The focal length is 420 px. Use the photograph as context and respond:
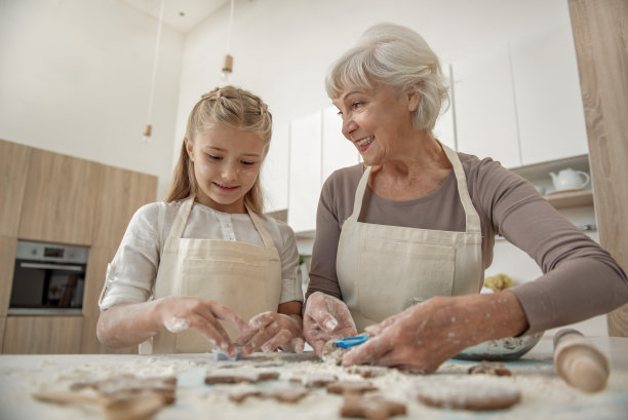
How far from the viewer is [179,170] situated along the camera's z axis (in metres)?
1.37

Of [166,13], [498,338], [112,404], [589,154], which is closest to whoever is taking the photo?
[112,404]

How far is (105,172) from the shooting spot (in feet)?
12.1

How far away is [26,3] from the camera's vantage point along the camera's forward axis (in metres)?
4.07

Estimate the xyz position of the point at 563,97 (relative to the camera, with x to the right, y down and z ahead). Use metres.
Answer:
(1.22, -0.55, 2.07)

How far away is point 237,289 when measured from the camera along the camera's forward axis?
120 cm

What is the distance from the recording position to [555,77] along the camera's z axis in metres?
2.11

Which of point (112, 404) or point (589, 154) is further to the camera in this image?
point (589, 154)

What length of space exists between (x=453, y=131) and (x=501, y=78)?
37cm

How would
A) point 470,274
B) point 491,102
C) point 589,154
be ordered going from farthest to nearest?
point 491,102 → point 589,154 → point 470,274

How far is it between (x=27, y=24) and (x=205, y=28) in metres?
1.85

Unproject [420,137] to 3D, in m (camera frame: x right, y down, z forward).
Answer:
(0.32, -0.22, 1.27)

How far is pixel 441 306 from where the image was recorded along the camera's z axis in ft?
2.20

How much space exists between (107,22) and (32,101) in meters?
1.28

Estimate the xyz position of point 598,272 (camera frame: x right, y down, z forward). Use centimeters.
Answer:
(50, 11, 75)

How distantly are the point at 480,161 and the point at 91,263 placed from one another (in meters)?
3.36

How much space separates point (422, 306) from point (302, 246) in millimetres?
3016

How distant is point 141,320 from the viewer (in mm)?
918

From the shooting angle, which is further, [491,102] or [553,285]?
[491,102]

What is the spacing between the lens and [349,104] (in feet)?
3.99

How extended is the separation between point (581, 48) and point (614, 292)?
1.62 metres

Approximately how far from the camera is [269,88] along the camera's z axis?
4.32 metres

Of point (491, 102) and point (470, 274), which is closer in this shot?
point (470, 274)
